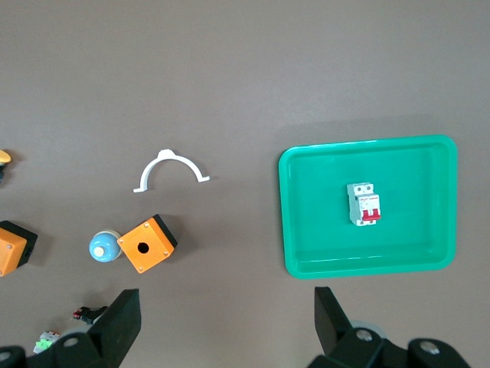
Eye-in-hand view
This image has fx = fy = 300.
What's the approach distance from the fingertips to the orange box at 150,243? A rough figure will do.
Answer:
0.38m
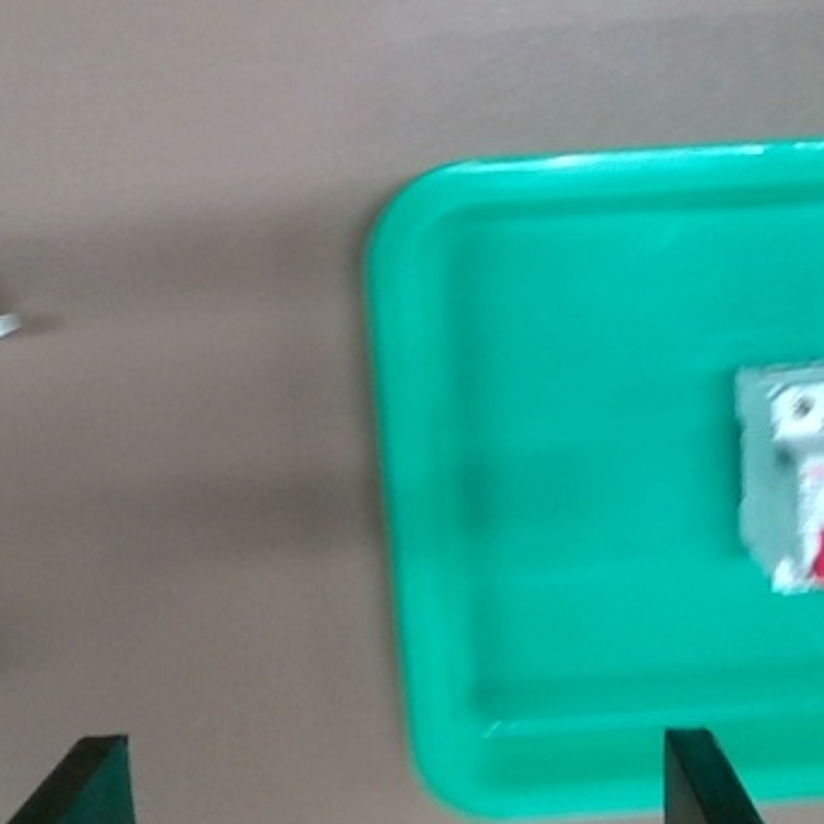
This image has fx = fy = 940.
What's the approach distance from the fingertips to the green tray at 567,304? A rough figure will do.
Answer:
0.19m
